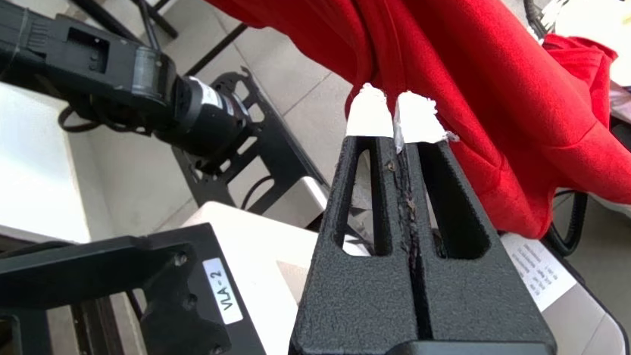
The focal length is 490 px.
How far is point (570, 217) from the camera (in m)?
0.834
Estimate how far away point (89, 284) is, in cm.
26.2
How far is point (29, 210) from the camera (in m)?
1.238
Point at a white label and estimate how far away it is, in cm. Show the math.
Position in the image: (227, 302)
Opposite edges: (211, 259), (235, 322)
Span in the image = √((235 - 211)² + (322 - 259)²) = 67 px
Actual span ≈ 3.9 cm
Depth = focal length · actual span / span in the image = 490 · 3.9 / 67 = 28.5 cm
